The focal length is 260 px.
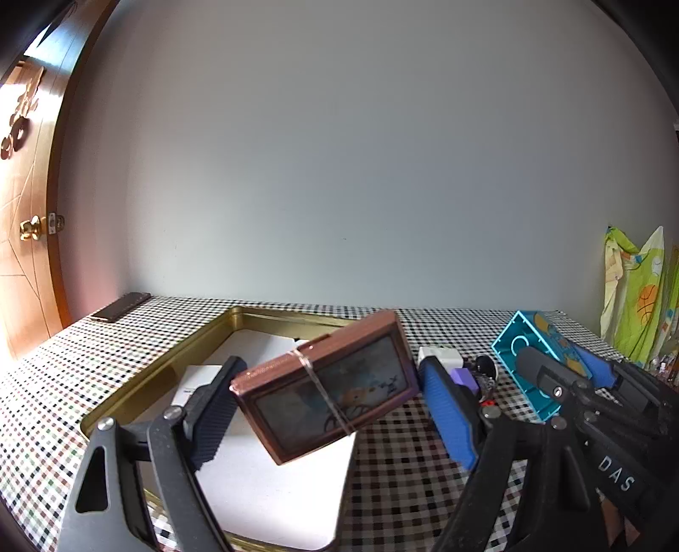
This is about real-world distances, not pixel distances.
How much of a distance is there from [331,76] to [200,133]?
28.6cm

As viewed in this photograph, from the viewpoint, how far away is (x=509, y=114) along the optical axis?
0.374 m

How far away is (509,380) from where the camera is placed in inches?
11.74

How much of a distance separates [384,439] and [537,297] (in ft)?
1.909

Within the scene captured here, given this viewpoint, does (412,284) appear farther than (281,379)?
Yes

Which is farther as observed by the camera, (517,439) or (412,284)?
(412,284)

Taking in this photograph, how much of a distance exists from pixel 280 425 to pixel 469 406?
0.237ft

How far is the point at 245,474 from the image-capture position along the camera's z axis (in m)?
0.167

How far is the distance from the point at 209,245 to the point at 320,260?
0.240 meters

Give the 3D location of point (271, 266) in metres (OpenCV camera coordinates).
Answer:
(-0.127, -0.052, 0.520)

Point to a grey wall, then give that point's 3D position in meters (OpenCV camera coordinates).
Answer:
(340,149), at (0.011, -0.265, 0.433)

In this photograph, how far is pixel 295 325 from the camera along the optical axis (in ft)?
1.233

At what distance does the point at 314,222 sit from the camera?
48.7cm

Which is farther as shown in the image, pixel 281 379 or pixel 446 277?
pixel 446 277

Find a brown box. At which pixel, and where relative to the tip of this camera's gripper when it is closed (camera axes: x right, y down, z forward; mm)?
(327, 387), offset (-2, 3, -32)

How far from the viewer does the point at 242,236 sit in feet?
1.632

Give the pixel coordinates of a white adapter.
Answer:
[441, 357]

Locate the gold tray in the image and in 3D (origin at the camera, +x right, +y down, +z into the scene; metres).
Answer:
(204, 336), at (-0.177, 0.060, 0.320)

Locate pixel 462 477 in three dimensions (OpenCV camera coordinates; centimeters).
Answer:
(11.4, 16.5, 16.7)

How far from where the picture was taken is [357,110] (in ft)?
1.311

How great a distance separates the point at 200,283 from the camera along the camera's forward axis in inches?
21.02
